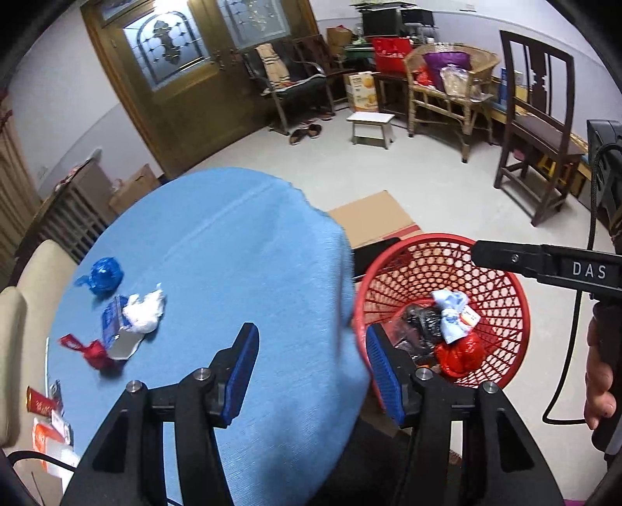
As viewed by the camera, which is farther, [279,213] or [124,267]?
[124,267]

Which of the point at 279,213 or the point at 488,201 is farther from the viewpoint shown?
the point at 488,201

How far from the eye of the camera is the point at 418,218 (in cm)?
106.3

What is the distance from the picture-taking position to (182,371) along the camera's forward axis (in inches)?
9.11

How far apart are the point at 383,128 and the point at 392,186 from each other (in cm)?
49.5

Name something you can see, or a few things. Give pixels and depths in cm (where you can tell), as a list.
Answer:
- red wrapper knot (93, 352)
- white tissue wad (144, 311): 25.6 cm
- crumpled blue bag (103, 274)
- light blue face mask (451, 313): 29.3 cm
- foil lid (123, 346): 24.6 cm
- blue-clothed worktop (233, 249): 32.3 cm

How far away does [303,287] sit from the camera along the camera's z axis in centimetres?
25.6

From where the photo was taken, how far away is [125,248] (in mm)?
441

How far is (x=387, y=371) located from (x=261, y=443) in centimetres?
16.4

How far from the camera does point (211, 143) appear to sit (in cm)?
221.5

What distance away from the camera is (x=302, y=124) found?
6.721 ft

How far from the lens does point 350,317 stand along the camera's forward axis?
0.962ft

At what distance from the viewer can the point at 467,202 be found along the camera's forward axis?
1.035 meters

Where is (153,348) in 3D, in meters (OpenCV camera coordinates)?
(-0.212, 0.109, 0.259)

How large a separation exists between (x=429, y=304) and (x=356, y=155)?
1405 millimetres

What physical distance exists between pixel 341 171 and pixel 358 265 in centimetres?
115.0

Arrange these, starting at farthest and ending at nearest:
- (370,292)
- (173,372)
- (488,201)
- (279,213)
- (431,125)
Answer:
(431,125)
(488,201)
(279,213)
(370,292)
(173,372)

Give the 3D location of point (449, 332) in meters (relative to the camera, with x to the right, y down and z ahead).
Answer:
(0.194, 0.090, 0.284)
